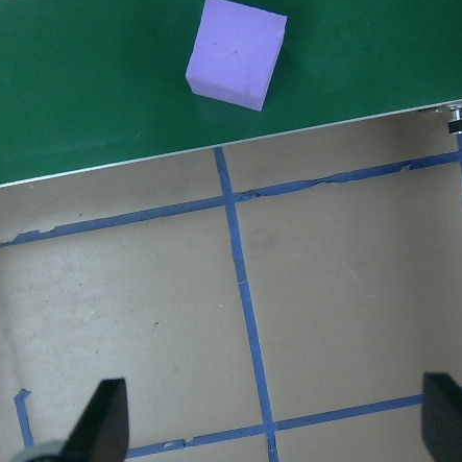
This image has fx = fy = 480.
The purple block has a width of 6.0 centimetres.
